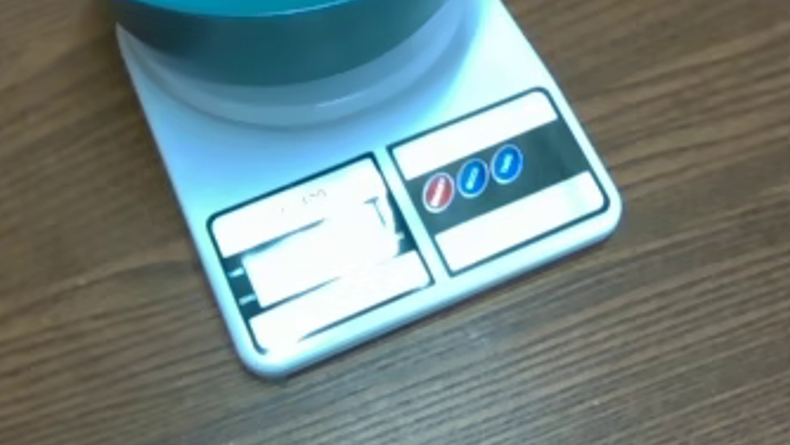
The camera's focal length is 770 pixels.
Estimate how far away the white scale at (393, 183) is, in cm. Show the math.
Real size ~ 15.2 cm
Edge pixels: (182, 212), (543, 63)
Size in the image = sqrt((543 - 182)**2 + (212 - 63)**2) = 391 px
Distance = focal length * real size / size in the image = 770 * 15.2 / 391 = 29.9 cm
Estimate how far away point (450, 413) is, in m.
0.271
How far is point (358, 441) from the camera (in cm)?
26.9
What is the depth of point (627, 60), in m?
0.331
